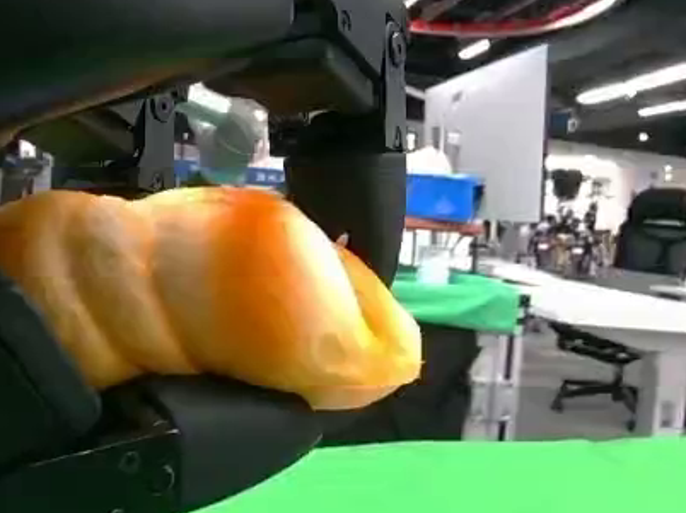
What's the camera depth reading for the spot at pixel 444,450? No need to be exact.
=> 0.5 metres
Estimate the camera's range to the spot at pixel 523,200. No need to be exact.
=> 1.4 metres
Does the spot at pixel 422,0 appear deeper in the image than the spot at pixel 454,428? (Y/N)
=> Y
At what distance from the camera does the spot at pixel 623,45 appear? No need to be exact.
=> 5.7 metres
